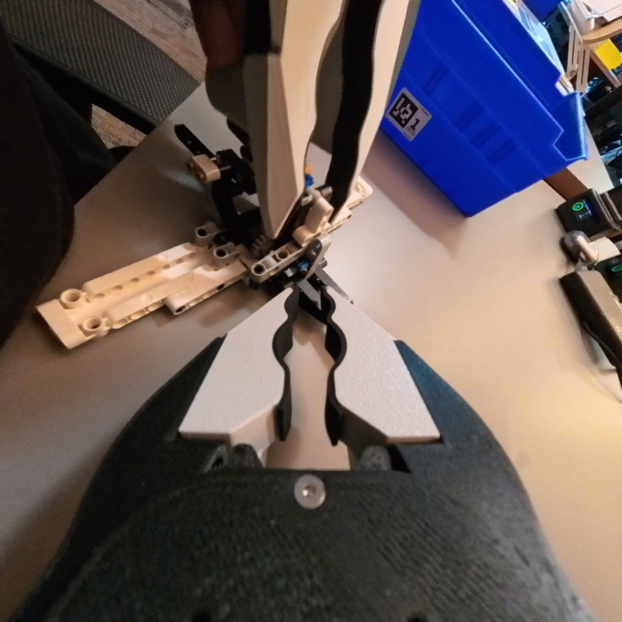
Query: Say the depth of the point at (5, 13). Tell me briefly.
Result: 18.2 cm or so.
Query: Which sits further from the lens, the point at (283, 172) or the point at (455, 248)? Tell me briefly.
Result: The point at (455, 248), it's more distant.
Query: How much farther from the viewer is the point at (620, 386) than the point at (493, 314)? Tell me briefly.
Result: Around 7.4 cm deeper.
